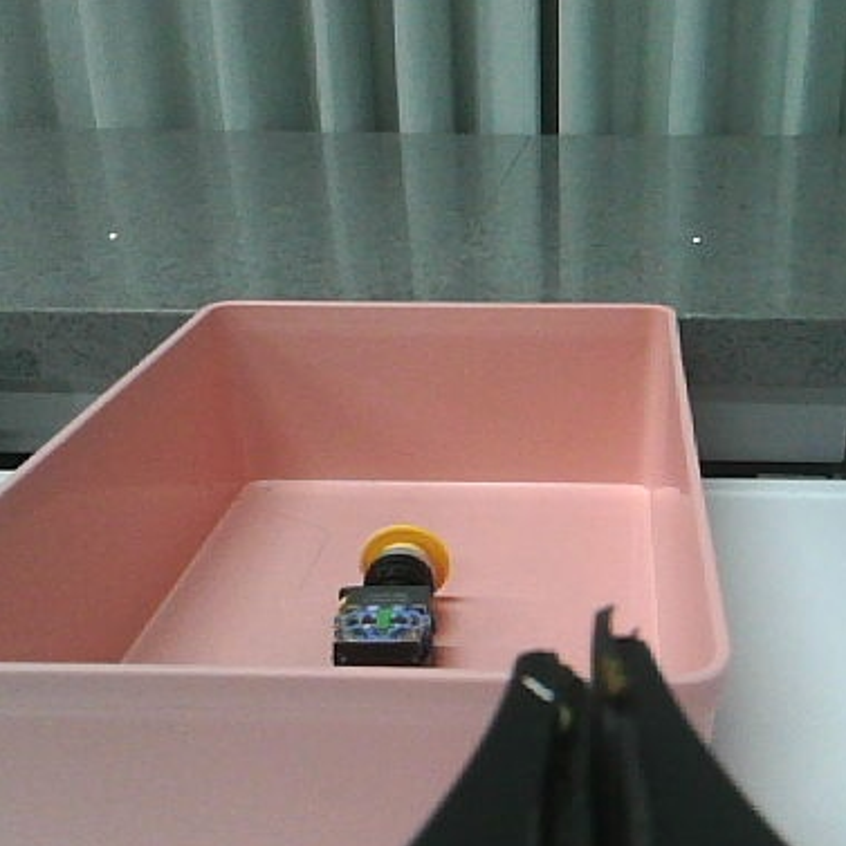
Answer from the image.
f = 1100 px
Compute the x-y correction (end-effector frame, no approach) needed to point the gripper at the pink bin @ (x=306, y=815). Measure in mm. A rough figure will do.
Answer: left by 75 / down by 134
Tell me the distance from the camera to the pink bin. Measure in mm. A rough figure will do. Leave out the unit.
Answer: 303
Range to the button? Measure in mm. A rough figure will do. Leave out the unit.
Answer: 437
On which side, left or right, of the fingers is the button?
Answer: left
